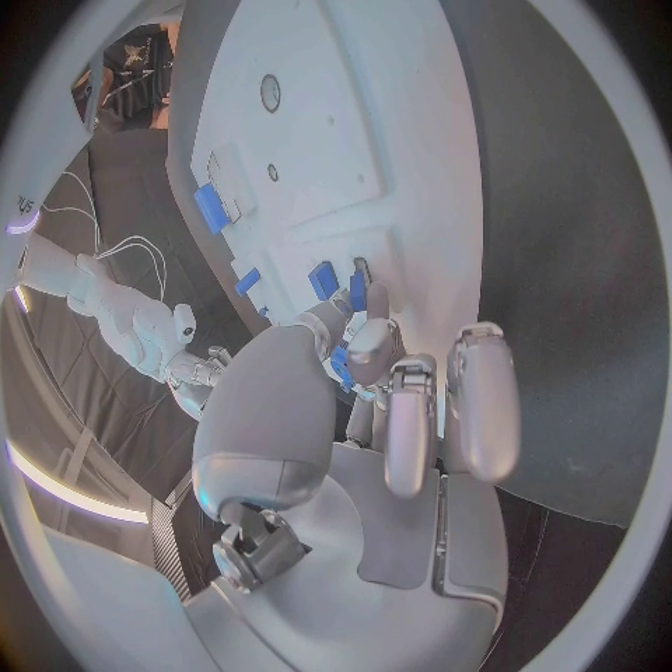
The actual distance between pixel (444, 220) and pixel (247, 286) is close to 24 centimetres.
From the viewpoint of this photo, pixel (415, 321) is 14 centimetres away.
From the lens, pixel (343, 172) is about 9 centimetres away.
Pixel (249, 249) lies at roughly 26 centimetres from the camera.
